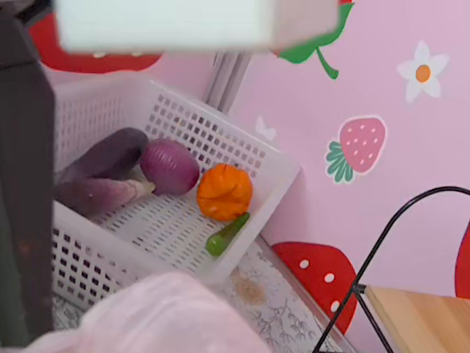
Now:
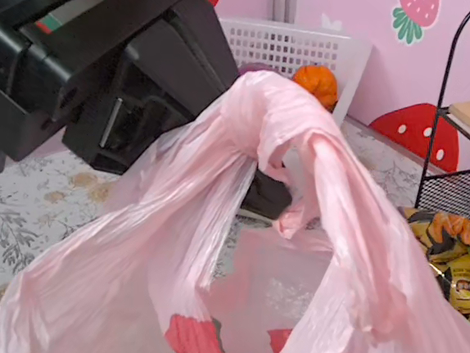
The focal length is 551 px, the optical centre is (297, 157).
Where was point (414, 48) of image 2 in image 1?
[340, 189]
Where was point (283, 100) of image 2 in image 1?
out of view
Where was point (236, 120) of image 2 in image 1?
out of view
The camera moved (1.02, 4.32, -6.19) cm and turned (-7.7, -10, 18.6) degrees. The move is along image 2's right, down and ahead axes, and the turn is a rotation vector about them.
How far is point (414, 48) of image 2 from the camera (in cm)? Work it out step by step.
In image 1: (340, 189)
Lens distortion: small, but non-square pixels can throw off triangulation
Estimated depth ≈ 72.2 cm
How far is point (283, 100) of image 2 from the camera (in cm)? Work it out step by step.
In image 1: out of view, so can't triangulate
Estimated depth ≈ 15.2 cm
